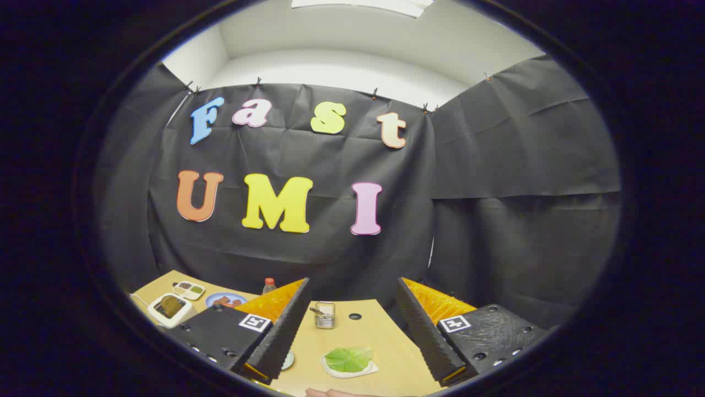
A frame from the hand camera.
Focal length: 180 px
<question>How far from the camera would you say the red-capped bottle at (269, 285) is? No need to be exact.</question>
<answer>~47 cm</answer>
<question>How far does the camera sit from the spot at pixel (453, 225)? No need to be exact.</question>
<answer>~83 cm</answer>
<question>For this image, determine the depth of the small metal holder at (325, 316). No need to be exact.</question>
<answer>~51 cm</answer>
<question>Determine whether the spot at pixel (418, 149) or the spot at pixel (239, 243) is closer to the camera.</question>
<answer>the spot at pixel (239, 243)</answer>
